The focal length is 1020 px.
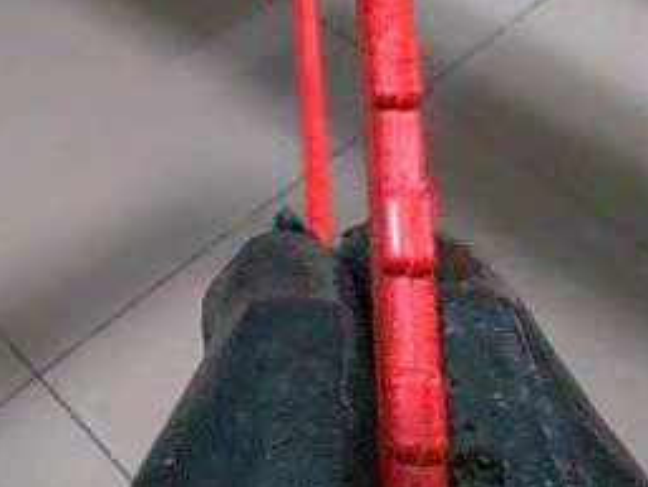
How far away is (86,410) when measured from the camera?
2.998 feet

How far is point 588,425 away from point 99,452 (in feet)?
2.845

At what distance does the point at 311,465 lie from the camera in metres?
0.062

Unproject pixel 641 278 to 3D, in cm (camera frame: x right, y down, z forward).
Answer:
(31.4, 3.4, 103.5)

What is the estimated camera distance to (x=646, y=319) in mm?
1005

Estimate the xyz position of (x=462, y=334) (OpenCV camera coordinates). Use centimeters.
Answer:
(1.0, 0.6, 7.4)

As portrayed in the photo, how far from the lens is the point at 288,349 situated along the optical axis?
0.069 meters

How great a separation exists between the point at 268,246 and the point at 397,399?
0.95 inches

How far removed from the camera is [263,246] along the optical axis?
3.31 inches

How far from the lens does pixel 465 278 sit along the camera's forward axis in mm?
81

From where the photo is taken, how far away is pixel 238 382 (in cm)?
6.8

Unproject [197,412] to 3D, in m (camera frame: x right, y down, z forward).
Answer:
(-0.008, 0.011, 0.068)

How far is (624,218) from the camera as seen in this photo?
108.0cm

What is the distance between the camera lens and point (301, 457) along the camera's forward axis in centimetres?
6.2

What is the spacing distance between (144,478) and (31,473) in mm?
867
